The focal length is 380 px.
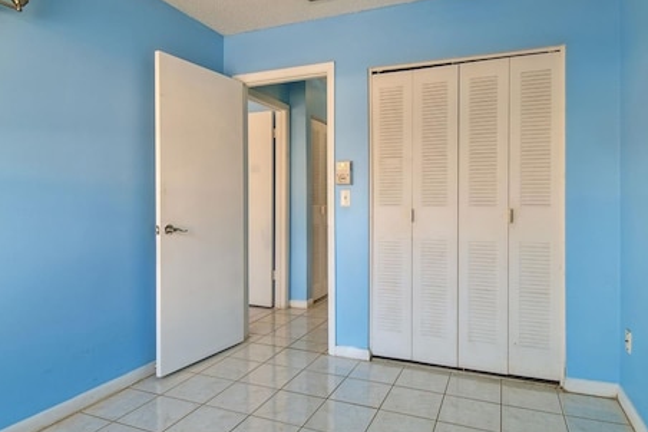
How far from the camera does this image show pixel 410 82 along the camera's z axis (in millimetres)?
2578

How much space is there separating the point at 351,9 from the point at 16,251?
2.48m

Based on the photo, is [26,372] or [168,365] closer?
[26,372]

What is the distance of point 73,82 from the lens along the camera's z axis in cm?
212

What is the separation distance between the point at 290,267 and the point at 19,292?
2536mm

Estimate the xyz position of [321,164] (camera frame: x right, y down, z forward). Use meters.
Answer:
(-0.02, -0.62, 4.48)

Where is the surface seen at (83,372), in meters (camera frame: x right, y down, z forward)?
(-1.34, 0.87, 2.23)

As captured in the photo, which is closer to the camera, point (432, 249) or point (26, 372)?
point (26, 372)

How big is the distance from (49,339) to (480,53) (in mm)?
2963

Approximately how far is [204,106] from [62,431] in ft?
6.70

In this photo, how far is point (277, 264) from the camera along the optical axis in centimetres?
415

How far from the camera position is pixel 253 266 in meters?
4.23

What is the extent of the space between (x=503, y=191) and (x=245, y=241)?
201 centimetres

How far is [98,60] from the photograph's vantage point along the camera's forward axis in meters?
2.24

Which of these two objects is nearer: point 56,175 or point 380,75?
point 56,175

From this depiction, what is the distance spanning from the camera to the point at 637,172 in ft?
5.98

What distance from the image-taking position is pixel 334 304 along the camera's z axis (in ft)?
9.40

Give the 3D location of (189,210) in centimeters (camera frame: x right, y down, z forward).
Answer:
(-91, -5, 265)

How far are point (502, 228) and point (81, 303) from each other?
2.51 m

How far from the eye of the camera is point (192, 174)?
8.72ft

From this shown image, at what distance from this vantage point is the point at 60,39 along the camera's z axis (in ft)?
6.71
